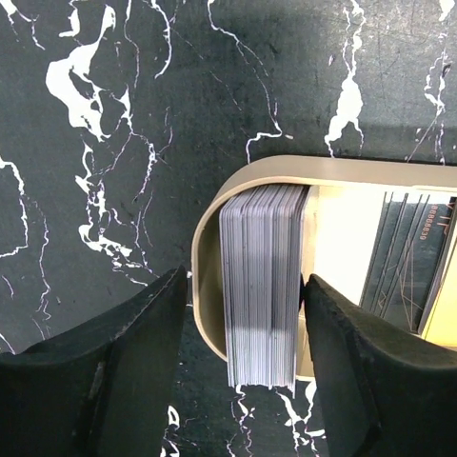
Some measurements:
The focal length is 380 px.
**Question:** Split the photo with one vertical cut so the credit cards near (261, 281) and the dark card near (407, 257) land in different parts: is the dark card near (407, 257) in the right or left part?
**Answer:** Right.

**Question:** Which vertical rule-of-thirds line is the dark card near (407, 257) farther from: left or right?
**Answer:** Left.

